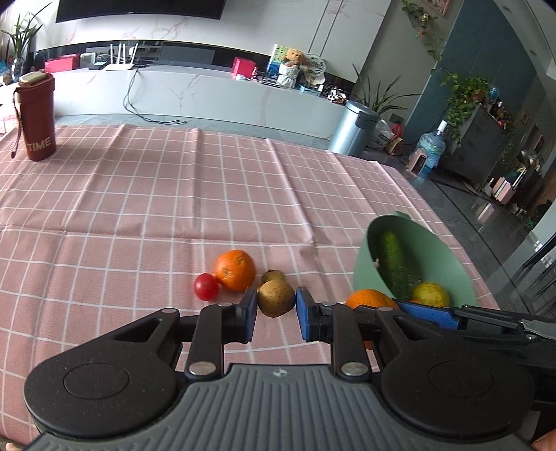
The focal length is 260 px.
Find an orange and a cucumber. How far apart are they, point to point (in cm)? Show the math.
Orange: at (234, 268), depth: about 26.4 cm
Cucumber: at (392, 271), depth: about 31.2 cm
Gap in the image plane: about 19.4 cm
Depth gap = 31.2 - 26.4 = 4.8 cm
Straight-line distance = sqrt(gap in the image plane^2 + depth gap^2) = sqrt(19.4^2 + 4.8^2) = 20.0 cm
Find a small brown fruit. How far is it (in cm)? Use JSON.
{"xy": [277, 296], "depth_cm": 14.1}
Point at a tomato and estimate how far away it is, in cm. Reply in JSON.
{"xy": [205, 284], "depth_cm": 25.3}
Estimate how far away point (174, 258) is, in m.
0.29
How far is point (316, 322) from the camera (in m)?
0.10
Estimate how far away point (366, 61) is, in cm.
172.4
